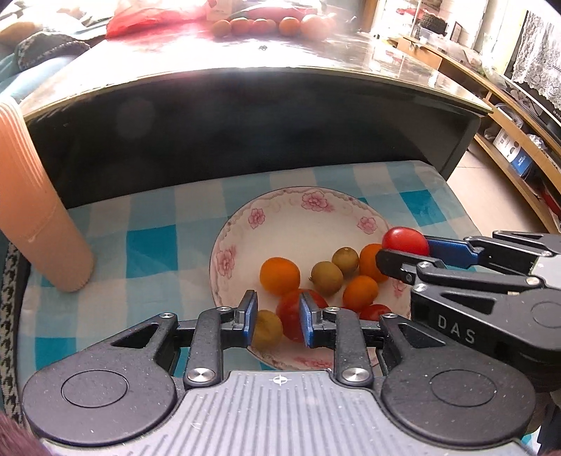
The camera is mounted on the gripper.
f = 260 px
* **the spot at pixel column 342, row 402 vs the spot at pixel column 149, row 301 farther:** The spot at pixel column 149, row 301
* **the spot at pixel column 81, row 206 or the spot at pixel column 94, row 324 in front:** The spot at pixel column 94, row 324
* **the spot at pixel column 474, row 342 z-depth:** 71 millimetres
* **farther of the spot at pixel column 203, row 189 and the spot at pixel column 248, row 307:** The spot at pixel column 203, row 189
